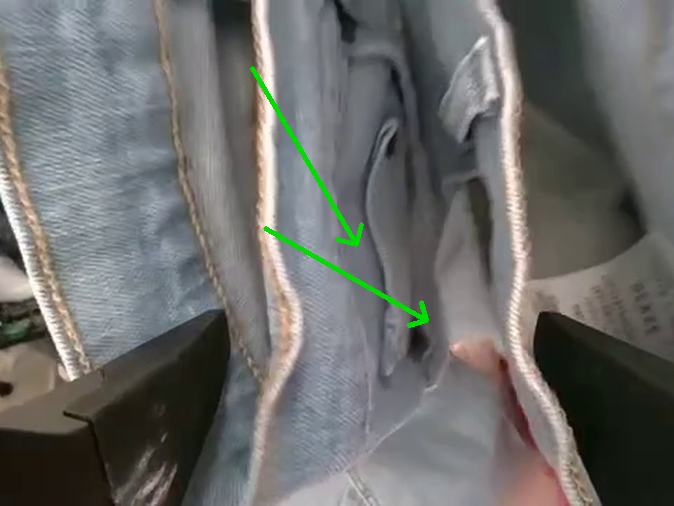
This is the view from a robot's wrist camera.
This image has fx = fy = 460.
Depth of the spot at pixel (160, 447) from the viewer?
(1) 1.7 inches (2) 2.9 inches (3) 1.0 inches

2

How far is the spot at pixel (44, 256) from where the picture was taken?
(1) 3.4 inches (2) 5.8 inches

1

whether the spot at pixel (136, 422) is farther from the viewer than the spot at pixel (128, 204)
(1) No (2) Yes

1

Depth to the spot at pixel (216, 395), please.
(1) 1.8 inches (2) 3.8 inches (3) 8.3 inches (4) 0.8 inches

2

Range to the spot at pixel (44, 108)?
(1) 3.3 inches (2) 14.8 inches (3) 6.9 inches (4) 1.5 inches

1

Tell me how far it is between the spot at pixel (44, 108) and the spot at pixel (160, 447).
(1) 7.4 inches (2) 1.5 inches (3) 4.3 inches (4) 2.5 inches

4

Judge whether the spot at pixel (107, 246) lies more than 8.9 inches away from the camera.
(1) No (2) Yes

1

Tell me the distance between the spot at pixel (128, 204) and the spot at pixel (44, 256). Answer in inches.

0.7 inches

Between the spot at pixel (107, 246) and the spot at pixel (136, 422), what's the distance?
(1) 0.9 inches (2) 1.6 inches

2

